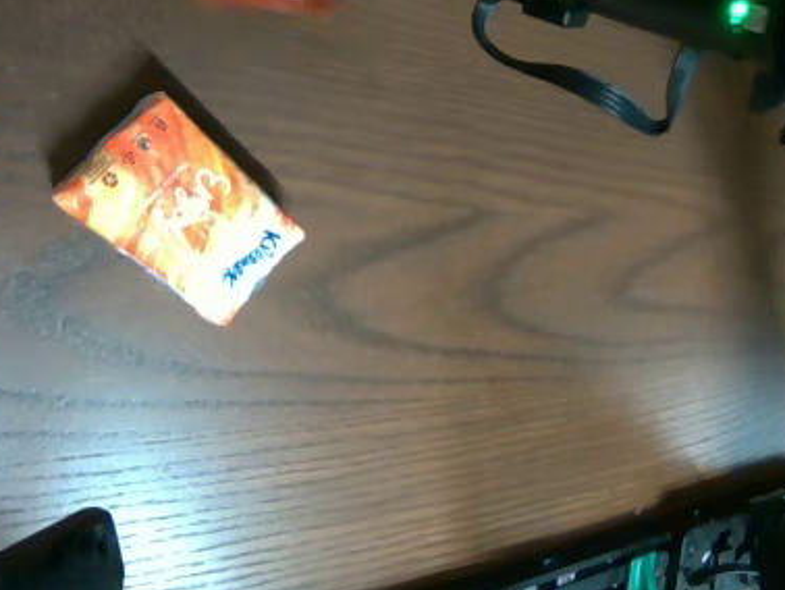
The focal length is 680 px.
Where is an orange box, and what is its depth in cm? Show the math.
Pixel: (158, 192)
Edges: (103, 142), (257, 288)
Size in pixels = sqrt((257 - 103)^2 + (288 - 142)^2) = 212 px
Real size ≈ 7.3 cm
Depth = focal length * real size / size in pixels = 680 * 7.3 / 212 = 23.4 cm
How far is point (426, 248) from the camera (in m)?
0.33
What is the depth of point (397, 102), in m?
0.31
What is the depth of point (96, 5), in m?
0.24
